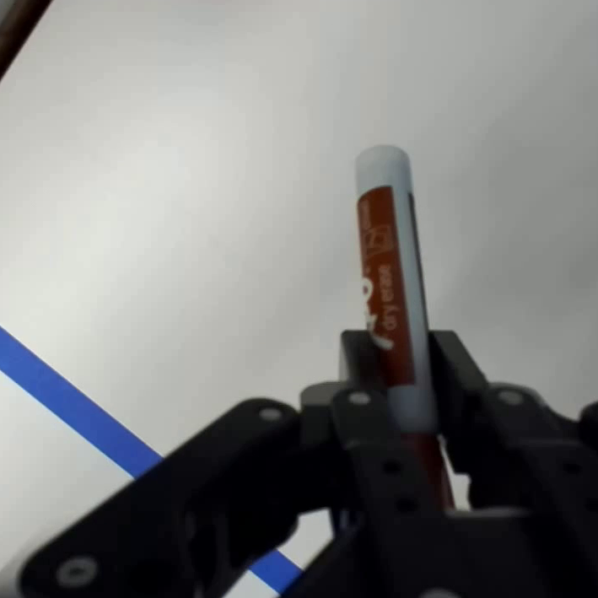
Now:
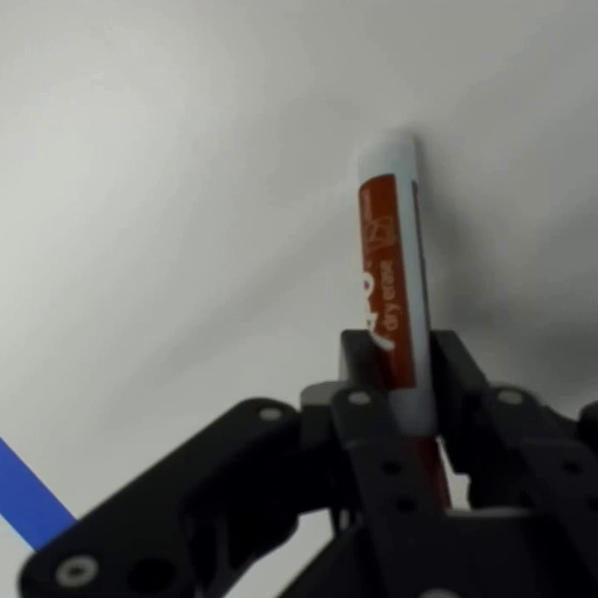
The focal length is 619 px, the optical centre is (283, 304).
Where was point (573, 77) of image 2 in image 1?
[579, 299]
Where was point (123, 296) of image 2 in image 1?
hidden
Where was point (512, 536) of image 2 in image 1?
on the gripper
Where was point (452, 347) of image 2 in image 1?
on the gripper
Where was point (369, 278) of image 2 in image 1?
moved
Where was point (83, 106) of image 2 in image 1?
[300, 354]
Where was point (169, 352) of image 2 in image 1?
hidden
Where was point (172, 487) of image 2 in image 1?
on the gripper
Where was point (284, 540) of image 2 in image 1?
on the gripper
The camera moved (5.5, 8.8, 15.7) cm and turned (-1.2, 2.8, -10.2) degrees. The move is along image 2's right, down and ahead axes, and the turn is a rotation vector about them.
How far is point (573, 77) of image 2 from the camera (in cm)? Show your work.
Same point in image 1: (579, 299)
Lens distortion: small
Without the rotation = (579, 299) rotated by (1.2, -2.8, 10.2) degrees = (540, 335)
Shift in y = 335 - 77 = 258 px
Pixels from centre = 335 - 304 = 31 px
Depth = (focal length * move down - pixels from centre * move ahead) / shift = (619 * 8.8 - 31 * 15.7) / 258 = (5447.2 - 486.7) / 258 = 4960.5 / 258 = 19.2 cm
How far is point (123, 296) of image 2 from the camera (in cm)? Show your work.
Same point in image 1: hidden, so can't triangulate
Estimated depth: about 22.1 cm
